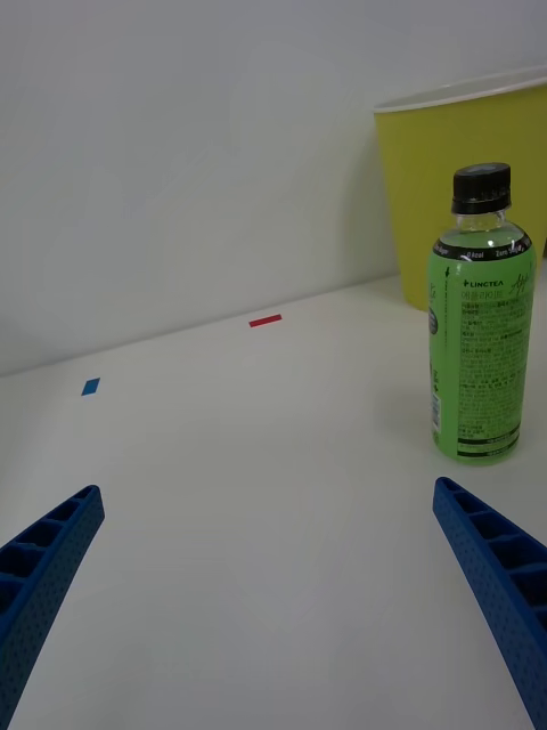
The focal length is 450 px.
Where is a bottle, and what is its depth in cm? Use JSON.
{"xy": [480, 319], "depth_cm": 27.0}
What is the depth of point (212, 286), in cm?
63.7
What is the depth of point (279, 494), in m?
0.352
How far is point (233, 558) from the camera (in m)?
0.309
